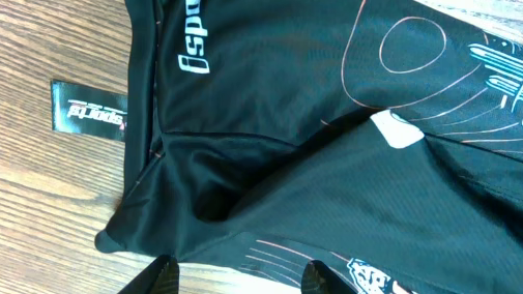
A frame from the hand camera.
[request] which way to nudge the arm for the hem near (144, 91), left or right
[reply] I'm going with left.
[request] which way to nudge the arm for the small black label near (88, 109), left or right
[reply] I'm going with left.
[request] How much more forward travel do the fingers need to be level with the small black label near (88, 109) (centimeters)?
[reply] 11.2 cm or so.
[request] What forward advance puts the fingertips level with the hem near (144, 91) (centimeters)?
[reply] 10.2 cm.
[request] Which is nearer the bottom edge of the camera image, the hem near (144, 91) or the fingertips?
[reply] The fingertips are closer to the bottom edge than the hem near (144, 91).
